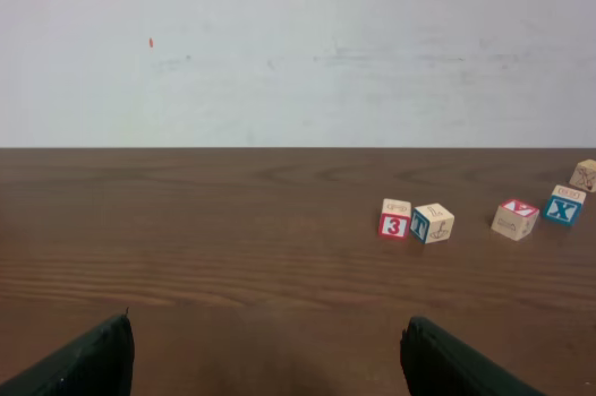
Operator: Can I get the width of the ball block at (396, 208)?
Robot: 3.0 cm
